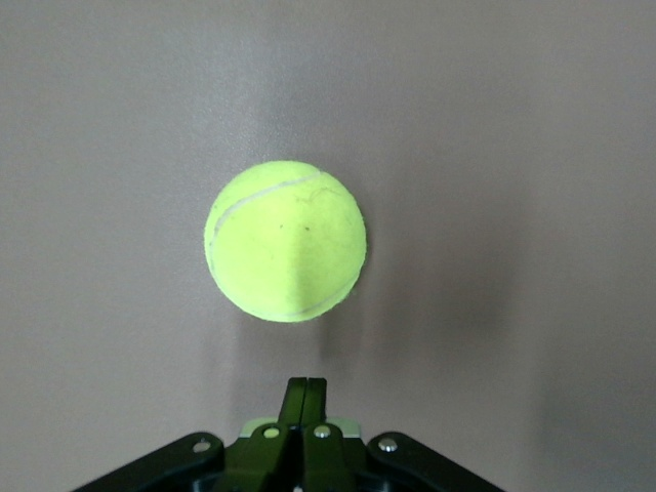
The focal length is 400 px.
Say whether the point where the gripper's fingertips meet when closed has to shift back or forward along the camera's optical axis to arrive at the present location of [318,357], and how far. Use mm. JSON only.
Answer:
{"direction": "forward", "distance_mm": 38}

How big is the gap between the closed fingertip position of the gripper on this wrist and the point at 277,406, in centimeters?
4.7

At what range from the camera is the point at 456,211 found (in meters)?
0.198

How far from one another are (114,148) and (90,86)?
31mm

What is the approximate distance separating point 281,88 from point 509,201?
12.6 centimetres

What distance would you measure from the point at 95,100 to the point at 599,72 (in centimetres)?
24.6

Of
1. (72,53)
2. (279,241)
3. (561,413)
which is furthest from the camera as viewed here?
(561,413)

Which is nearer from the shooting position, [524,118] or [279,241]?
[279,241]

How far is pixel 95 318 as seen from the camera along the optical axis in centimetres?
19.7

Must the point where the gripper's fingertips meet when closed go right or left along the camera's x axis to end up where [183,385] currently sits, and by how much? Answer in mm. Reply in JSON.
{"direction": "left", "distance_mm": 65}

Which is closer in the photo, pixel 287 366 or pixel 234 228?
pixel 234 228

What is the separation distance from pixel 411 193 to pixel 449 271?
0.044 metres

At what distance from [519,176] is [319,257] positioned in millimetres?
118

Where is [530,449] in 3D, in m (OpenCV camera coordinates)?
(0.106, 0.106, 0.210)

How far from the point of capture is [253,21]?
18.8cm

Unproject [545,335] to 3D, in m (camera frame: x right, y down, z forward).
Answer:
(0.111, 0.044, 0.205)

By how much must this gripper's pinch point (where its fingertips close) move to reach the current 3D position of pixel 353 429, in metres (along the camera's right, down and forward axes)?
(0.018, 0.002, -0.023)

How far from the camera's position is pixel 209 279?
197 millimetres

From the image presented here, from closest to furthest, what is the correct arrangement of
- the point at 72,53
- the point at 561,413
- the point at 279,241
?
the point at 279,241
the point at 72,53
the point at 561,413

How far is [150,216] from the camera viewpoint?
7.63 inches

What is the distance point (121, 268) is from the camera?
195 mm

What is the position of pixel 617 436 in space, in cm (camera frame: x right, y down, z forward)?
(15.3, 9.9, 21.0)

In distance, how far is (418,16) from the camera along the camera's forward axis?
190 mm

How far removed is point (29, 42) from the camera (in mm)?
185

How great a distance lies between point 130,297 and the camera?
0.197m

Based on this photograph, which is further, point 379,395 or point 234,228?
point 379,395

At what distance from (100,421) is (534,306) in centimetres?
23.0
